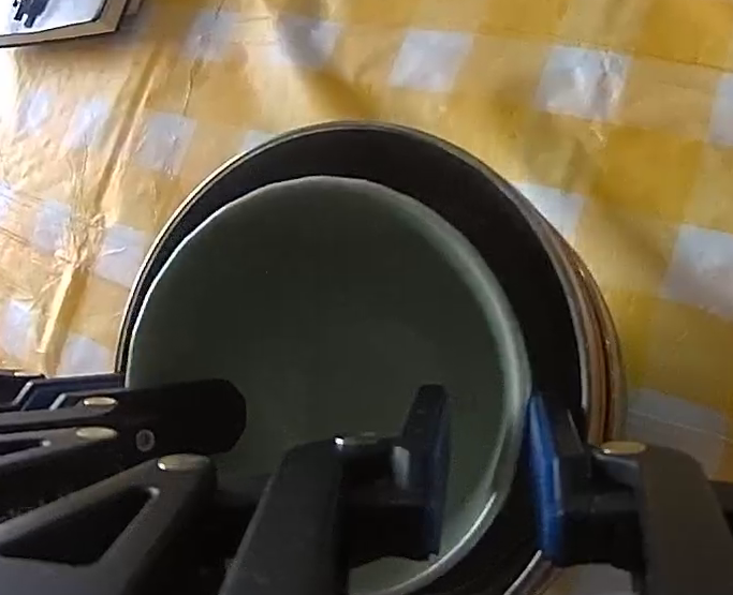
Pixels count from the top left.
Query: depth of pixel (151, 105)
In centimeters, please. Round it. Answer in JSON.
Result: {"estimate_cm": 38}
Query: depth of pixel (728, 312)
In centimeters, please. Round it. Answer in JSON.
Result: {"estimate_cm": 23}
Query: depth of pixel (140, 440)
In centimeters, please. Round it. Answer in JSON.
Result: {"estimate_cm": 16}
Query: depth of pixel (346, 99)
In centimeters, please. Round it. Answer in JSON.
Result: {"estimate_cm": 32}
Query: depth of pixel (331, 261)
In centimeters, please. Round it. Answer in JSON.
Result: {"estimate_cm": 17}
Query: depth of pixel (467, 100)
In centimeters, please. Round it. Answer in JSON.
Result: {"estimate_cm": 29}
